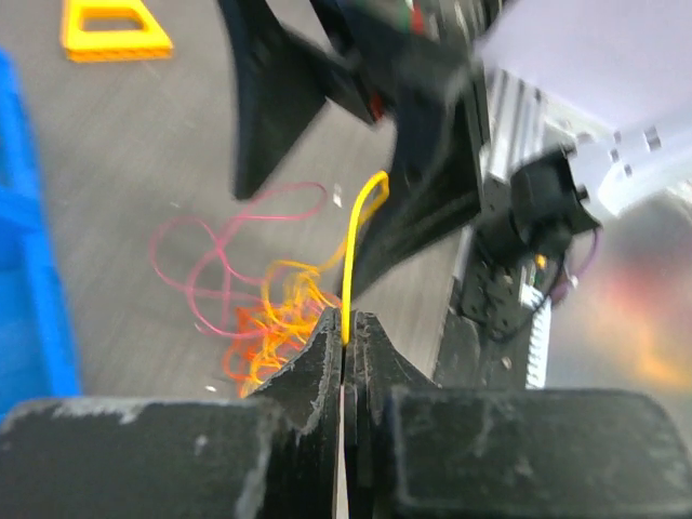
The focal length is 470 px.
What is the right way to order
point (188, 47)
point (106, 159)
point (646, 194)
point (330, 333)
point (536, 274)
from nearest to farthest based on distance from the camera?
point (330, 333)
point (646, 194)
point (106, 159)
point (188, 47)
point (536, 274)

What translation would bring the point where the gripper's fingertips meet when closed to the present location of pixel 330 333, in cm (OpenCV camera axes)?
(-0.5, 0.0, -3.3)

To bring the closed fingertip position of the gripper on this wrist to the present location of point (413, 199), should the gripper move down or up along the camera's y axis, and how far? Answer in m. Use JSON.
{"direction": "up", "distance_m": 0.042}

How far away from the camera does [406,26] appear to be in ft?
0.509

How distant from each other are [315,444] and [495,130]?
2.151ft

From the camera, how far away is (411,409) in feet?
0.111

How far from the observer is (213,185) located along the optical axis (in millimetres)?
464

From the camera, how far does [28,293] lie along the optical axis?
0.370 meters

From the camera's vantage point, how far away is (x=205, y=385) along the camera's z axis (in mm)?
389

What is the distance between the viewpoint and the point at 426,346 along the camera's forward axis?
47.0 cm

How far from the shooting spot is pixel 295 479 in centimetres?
4.9

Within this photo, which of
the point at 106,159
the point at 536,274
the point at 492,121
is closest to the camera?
the point at 106,159

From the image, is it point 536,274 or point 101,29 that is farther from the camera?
point 536,274

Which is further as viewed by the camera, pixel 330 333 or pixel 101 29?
pixel 101 29

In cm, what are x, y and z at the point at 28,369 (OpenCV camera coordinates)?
(-23.5, 8.1, 35.1)

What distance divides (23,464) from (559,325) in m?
0.575

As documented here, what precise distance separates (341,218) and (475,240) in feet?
0.519

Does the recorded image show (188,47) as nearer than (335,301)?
No

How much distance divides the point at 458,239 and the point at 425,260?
5.7cm

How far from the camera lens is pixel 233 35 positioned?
217mm

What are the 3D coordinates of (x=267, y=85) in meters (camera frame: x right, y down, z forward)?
(-0.038, -0.086, 0.232)

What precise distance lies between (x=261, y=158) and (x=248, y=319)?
0.202 meters

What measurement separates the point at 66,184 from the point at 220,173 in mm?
134

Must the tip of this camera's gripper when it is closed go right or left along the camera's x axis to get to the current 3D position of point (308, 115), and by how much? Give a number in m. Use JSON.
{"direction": "left", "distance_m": 0.022}

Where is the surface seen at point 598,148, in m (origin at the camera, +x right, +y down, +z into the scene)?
(0.222, -0.098, 0.402)

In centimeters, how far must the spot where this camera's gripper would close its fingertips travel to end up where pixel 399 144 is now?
7.0

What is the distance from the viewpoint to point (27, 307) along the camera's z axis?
0.366 m
